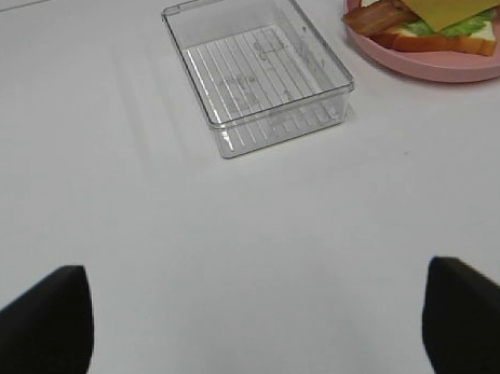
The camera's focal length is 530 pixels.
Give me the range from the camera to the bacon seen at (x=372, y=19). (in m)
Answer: 0.536
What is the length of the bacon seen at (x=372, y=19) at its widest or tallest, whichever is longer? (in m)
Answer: 0.059
